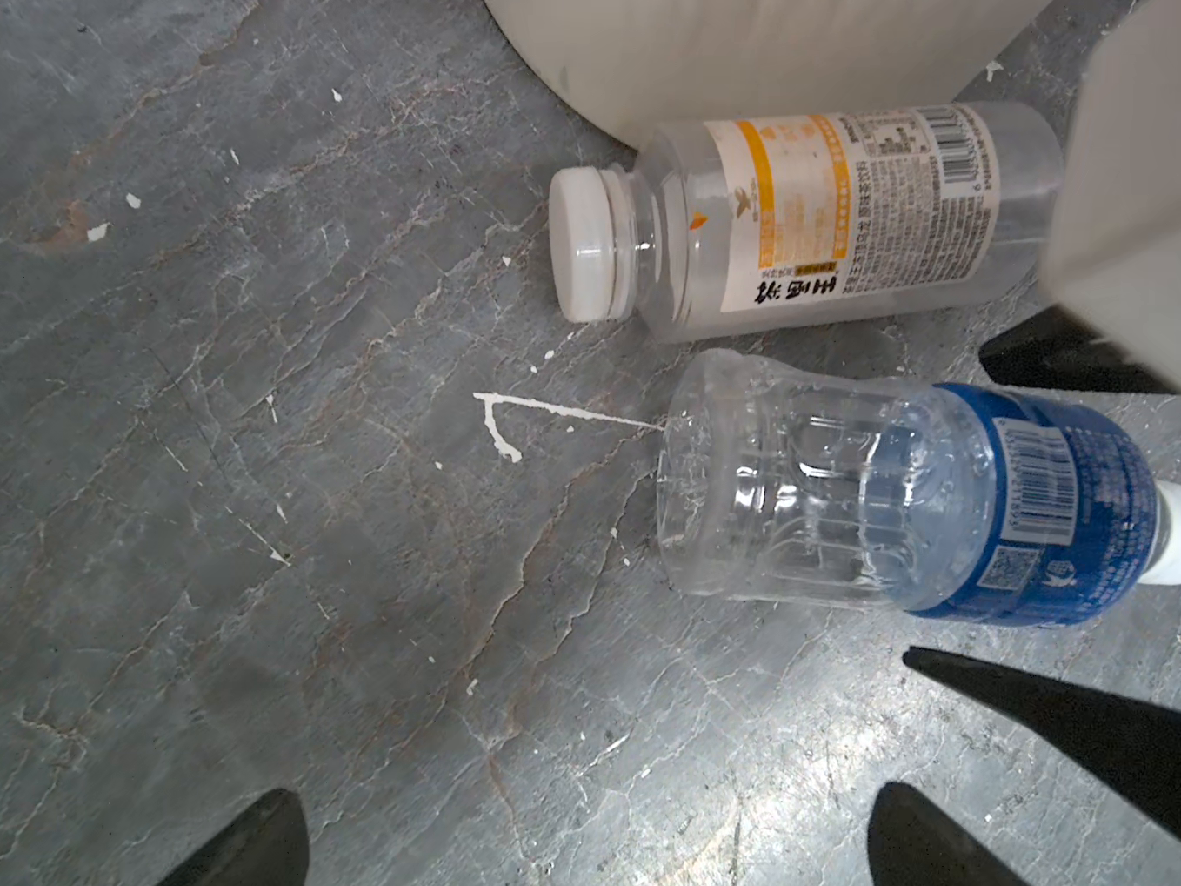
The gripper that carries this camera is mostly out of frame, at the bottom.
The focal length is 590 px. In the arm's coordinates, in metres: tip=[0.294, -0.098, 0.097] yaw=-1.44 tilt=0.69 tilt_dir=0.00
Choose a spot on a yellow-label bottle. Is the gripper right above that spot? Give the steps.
Yellow-label bottle: pixel (814, 216)
Spot straight below the gripper: (554, 739)
Error right in the image ≈ 0.066 m
Error up in the image ≈ 0.131 m
Image right, in the arm's axes = (cos(yaw), sin(yaw)) = (cos(-1.44), sin(-1.44)) = (0.130, -0.991)
Image up, in the arm's axes = (-sin(yaw), cos(yaw)) = (0.991, 0.130)
Move = error right × image right + error up × image up = 0.066 × (0.130, -0.991) + 0.131 × (0.991, 0.130) = (0.138, -0.048) m
New position = tip + move = (0.294, -0.098) + (0.138, -0.048) = (0.432, -0.146) m
Distance to move = √(0.138² + (-0.048)²) = 0.146 m
Lined up (within 0.02 m)? 0.146 ≥ 0.02, so no
